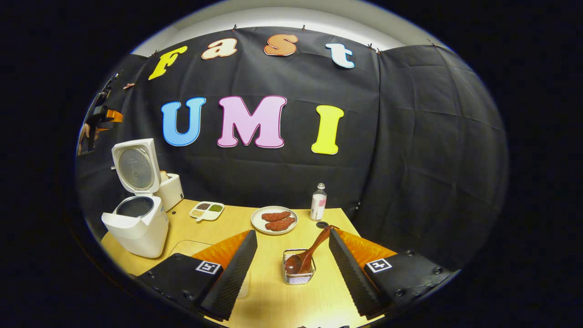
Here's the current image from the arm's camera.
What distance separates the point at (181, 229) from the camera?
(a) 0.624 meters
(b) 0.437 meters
b
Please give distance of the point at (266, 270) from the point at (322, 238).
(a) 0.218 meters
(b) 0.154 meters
a
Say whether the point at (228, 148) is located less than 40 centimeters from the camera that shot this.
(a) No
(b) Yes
a
